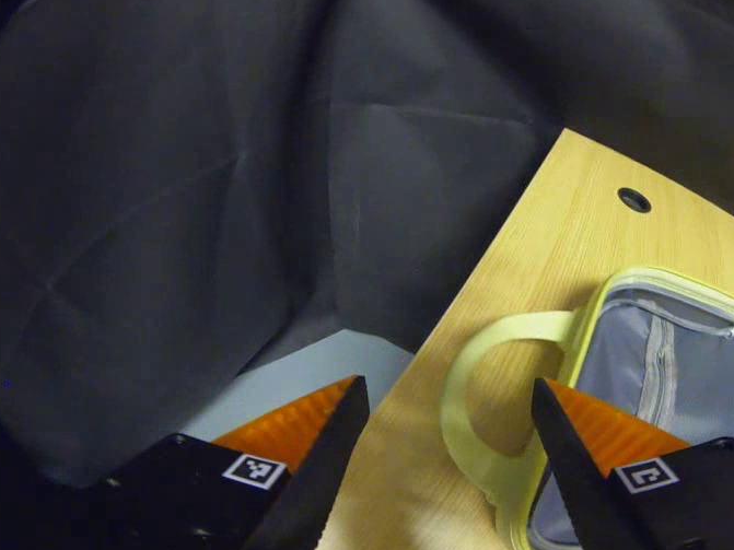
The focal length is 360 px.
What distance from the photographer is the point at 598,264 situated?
1.065ft

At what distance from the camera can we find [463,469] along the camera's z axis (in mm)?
189

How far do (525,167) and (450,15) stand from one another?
0.35 metres

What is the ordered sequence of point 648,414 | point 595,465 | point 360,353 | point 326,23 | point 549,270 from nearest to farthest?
point 595,465 < point 648,414 < point 549,270 < point 326,23 < point 360,353

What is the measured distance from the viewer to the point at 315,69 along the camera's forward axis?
50.5cm

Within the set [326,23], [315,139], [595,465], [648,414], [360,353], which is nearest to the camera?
[595,465]

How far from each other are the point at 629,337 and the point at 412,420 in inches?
8.20

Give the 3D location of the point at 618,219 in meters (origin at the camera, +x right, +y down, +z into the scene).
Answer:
(0.336, -0.080, 0.372)

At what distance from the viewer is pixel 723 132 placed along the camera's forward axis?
26.2 cm

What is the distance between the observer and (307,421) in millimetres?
112

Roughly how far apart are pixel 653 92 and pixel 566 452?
0.55 m

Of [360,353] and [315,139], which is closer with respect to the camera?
[315,139]

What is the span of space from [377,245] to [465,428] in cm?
67.0

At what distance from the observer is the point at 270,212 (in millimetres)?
710

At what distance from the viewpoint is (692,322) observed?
231mm

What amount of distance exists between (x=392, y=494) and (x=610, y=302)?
0.26 m

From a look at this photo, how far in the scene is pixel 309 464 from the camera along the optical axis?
0.09 meters

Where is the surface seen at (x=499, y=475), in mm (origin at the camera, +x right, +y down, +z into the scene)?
(73, 152, 179)

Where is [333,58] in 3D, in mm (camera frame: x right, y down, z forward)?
(-87, -421, 500)

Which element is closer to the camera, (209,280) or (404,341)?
(209,280)

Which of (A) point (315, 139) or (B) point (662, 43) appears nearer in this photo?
(B) point (662, 43)

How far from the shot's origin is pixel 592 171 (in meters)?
0.43

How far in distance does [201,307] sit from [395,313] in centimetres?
58.2
